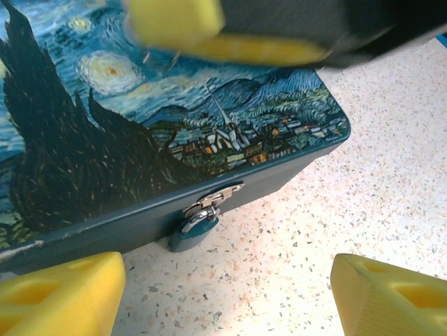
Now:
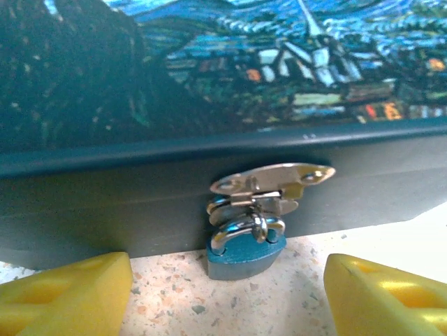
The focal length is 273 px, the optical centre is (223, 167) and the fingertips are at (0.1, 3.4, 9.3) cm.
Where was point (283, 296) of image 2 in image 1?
[212, 244]
